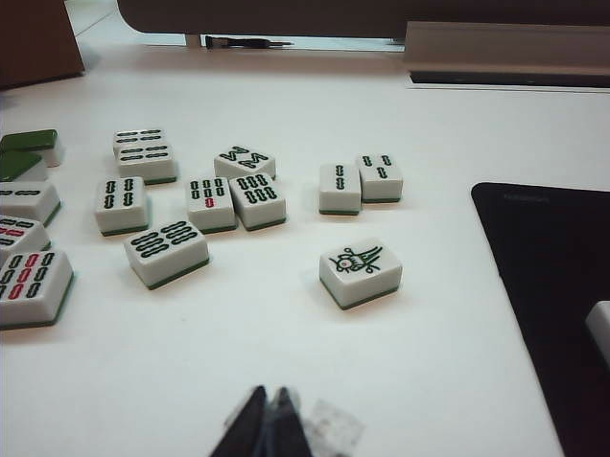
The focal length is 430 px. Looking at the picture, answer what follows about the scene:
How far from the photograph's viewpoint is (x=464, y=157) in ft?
1.375

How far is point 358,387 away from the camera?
0.224 metres

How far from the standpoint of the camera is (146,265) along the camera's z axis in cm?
26.7

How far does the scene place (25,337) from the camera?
0.811ft

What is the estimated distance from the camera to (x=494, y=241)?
12.41 inches

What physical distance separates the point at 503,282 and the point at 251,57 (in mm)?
509

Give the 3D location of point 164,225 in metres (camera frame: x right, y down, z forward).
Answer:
(-0.095, -0.002, 0.296)

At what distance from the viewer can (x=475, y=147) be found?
1.436 ft

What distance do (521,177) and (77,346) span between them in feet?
1.213

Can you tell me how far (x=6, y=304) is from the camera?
240 millimetres

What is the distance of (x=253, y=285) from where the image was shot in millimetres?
281

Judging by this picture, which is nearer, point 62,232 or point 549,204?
point 62,232

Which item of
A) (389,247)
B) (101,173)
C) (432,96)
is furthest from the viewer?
(432,96)

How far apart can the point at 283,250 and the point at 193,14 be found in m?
0.500

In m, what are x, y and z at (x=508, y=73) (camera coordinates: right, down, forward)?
(0.288, -0.219, 0.613)

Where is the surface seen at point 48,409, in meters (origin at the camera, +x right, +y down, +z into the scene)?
(-0.124, 0.088, 0.213)

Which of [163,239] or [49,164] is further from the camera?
[49,164]

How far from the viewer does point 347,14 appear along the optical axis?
2.099 ft

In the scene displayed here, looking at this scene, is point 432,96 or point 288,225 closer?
point 288,225

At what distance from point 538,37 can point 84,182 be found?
24.36 inches

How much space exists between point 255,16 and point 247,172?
40.0 cm

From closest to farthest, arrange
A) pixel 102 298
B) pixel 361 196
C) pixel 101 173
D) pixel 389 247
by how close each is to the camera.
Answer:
1. pixel 102 298
2. pixel 389 247
3. pixel 361 196
4. pixel 101 173

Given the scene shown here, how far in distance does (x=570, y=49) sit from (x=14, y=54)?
0.736 meters
